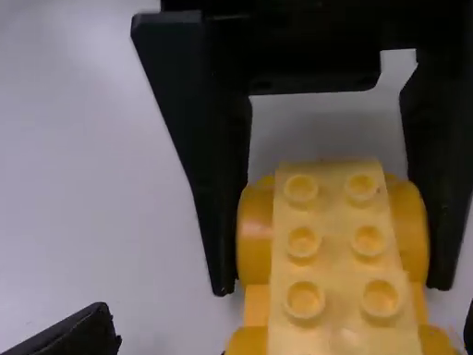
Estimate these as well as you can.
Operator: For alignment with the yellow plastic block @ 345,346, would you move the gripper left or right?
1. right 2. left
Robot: 1
